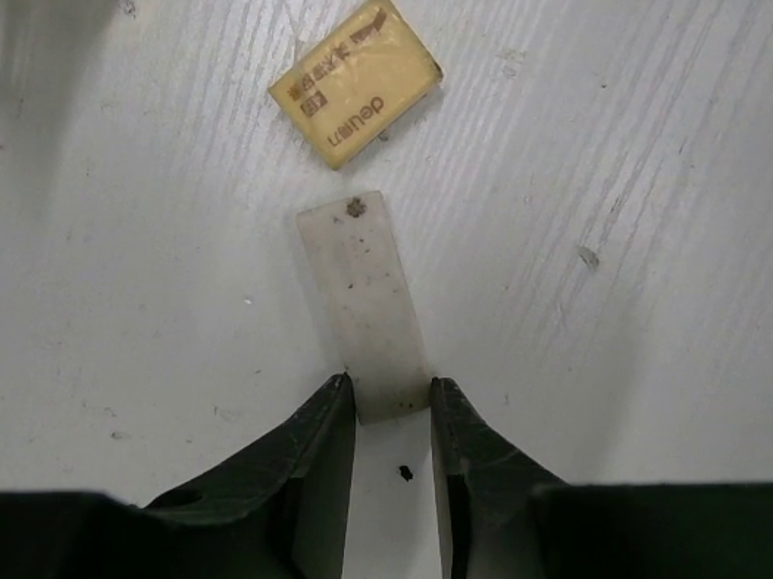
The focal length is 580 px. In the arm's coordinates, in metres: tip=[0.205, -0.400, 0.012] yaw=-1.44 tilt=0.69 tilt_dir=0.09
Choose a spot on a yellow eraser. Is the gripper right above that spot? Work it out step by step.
Yellow eraser: pixel (371, 68)
Where the gripper would land: (390, 385)
Error right in the image ≈ -0.002 m
Error up in the image ≈ 0.075 m
Image right, in the arm's axes = (cos(yaw), sin(yaw)) = (cos(-1.44), sin(-1.44)) = (0.130, -0.991)
Image up, in the arm's axes = (-sin(yaw), cos(yaw)) = (0.991, 0.130)
Move = error right × image right + error up × image up = -0.002 × (0.130, -0.991) + 0.075 × (0.991, 0.130) = (0.074, 0.012) m
Target = tip + move = (0.205, -0.400) + (0.074, 0.012) = (0.279, -0.388) m
Distance to move = √(0.074² + 0.012²) = 0.075 m
Lined up (within 0.02 m)? 0.075 ≥ 0.02, so no
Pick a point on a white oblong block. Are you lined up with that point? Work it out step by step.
White oblong block: pixel (347, 235)
Where the gripper would land: (390, 385)
Error right in the image ≈ -0.010 m
Error up in the image ≈ 0.039 m
Image right, in the arm's axes = (cos(yaw), sin(yaw)) = (cos(-1.44), sin(-1.44)) = (0.130, -0.991)
Image up, in the arm's axes = (-sin(yaw), cos(yaw)) = (0.991, 0.130)
Move = error right × image right + error up × image up = -0.010 × (0.130, -0.991) + 0.039 × (0.991, 0.130) = (0.037, 0.015) m
Target = tip + move = (0.205, -0.400) + (0.037, 0.015) = (0.242, -0.385) m
Distance to move = √(0.037² + 0.015²) = 0.040 m
Lined up (within 0.02 m)? 0.040 ≥ 0.02, so no
